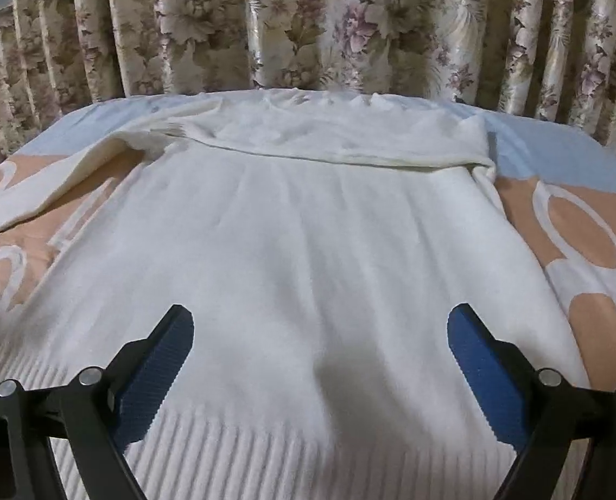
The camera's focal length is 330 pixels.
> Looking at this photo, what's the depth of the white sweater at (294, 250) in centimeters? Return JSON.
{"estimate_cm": 23.0}
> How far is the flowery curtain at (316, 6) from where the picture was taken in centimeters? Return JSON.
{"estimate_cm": 61.2}
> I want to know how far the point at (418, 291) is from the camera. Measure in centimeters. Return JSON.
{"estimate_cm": 20.0}
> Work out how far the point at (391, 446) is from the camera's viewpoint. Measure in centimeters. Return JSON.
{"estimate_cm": 13.2}
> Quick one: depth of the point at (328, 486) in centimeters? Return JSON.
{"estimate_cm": 12.0}
